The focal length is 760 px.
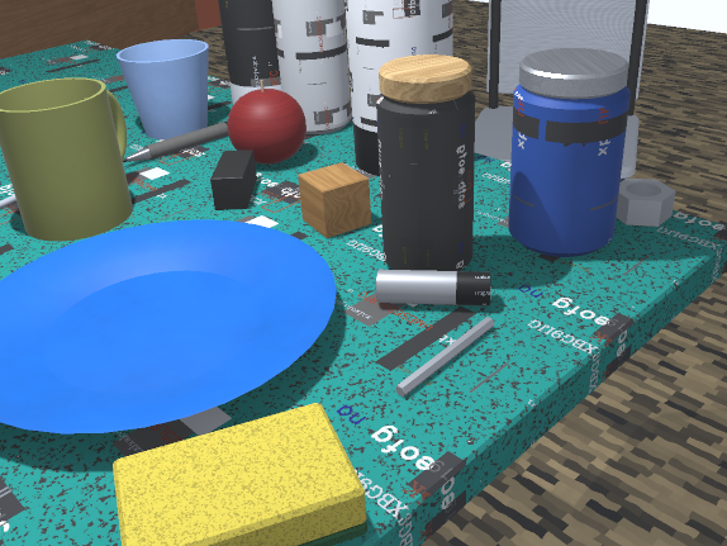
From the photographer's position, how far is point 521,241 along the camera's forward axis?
528 millimetres

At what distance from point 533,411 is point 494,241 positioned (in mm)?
177

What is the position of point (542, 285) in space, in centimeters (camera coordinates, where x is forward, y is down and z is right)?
(49.1, 0.8, 11.5)

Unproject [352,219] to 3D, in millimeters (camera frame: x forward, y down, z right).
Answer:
(568, -40, -8)

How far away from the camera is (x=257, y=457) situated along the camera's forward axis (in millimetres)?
335

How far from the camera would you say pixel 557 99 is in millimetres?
467

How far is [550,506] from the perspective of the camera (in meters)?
1.534

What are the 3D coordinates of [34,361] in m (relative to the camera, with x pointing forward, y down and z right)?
(0.441, 0.051, -0.189)

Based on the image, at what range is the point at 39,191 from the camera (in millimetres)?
563

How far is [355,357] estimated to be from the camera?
1.432 feet

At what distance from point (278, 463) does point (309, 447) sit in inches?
0.62

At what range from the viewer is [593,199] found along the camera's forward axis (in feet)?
1.621

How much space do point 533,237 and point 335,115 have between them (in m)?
0.300

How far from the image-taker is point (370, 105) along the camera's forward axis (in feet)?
2.063

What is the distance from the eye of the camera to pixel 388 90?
1.471 feet
